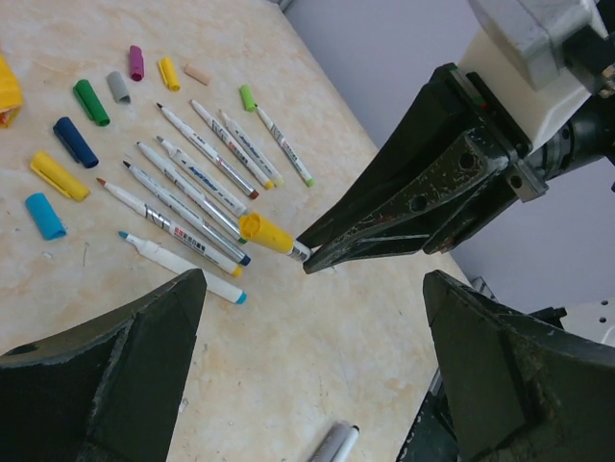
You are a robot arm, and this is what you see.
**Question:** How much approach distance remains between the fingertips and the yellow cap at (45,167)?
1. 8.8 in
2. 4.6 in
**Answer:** 2.

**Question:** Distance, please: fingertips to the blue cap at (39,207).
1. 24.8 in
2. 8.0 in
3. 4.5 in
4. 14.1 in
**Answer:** 2.

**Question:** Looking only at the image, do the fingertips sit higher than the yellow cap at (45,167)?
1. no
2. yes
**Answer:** 1.

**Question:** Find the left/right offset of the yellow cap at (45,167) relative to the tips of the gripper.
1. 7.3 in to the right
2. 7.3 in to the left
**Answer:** 2.

